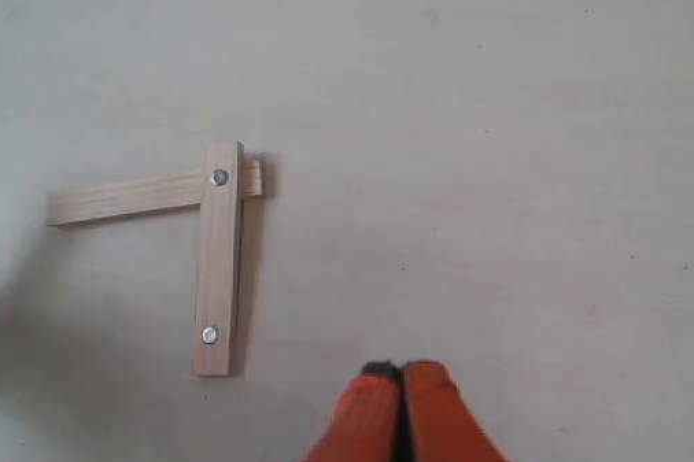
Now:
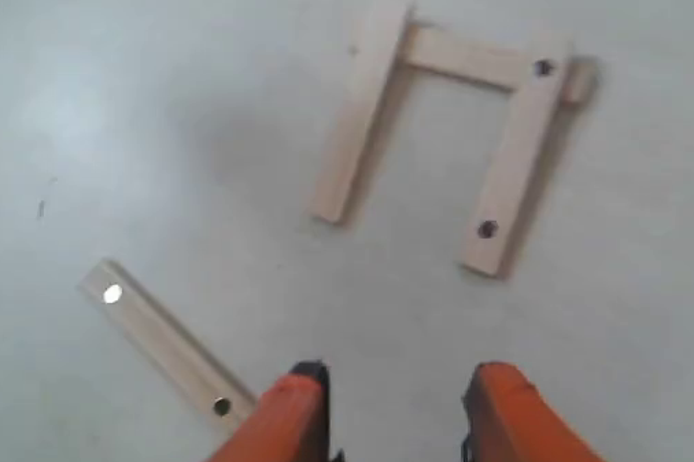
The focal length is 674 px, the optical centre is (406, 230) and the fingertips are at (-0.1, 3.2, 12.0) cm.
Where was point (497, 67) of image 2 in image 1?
[184, 191]
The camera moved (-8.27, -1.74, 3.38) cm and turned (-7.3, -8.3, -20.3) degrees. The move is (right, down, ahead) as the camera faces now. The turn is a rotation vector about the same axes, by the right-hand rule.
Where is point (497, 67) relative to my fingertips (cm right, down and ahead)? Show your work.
Same point in image 1: (184, 191)
Lens distortion: small
With the camera's turn undone = (184, 191) rotated by (7.3, 8.3, 20.3) degrees = (324, 51)
Shift in x = 324 − 497 = -173 px
Pixels from centre = 324 − 406 = -82 px
Depth = (focal length × move right − pixels from centre × move ahead) ÷ shift = (674 × (-8.27) − (-82) × 3.38) ÷ (-173) = (-5573.98 − (-277.16)) ÷ (-173) = -5296.82 ÷ (-173) = 30.6 cm
Right of the camera = (x − centre x) × depth ÷ focal length = (497 − 406) × 30.6 ÷ 674 = 4.1 cm
Down from the camera = (y − centre y) × depth ÷ focal length = (67 − 230) × 30.6 ÷ 674 = -7.4 cm
From the fingertips = (right, down, depth) − fingertips = (4.1, -7.4, 30.6) − (-0.1, 3.2, 12.0) = (4.2, -10.6, 18.6) cm
If I closed now, would that point be between the fingertips? no
